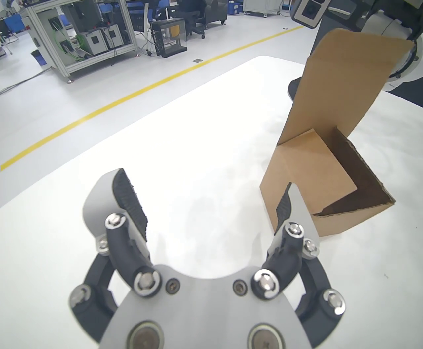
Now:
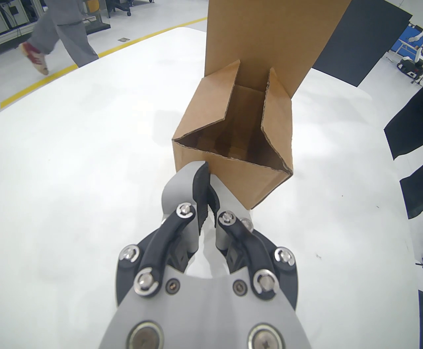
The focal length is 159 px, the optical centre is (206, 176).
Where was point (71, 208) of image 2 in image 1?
[188, 198]
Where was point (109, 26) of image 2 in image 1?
[186, 49]
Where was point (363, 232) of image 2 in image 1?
out of view
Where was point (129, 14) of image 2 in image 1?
[203, 37]
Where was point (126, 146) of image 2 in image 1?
[223, 159]
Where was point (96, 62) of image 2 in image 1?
[196, 91]
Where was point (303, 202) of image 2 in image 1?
[376, 228]
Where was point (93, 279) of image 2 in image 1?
[204, 250]
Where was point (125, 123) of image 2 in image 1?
[222, 142]
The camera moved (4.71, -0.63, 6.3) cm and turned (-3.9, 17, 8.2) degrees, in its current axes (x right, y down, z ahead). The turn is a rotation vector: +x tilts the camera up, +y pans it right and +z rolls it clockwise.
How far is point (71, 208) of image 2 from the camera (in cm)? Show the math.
Same point in image 1: (188, 198)
Lens distortion: too large to triangulate
Depth by eye ≈ 15.2 cm
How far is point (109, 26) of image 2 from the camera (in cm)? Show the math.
Same point in image 1: (186, 49)
Lens distortion: too large to triangulate
Depth by eye ≈ 211.0 cm
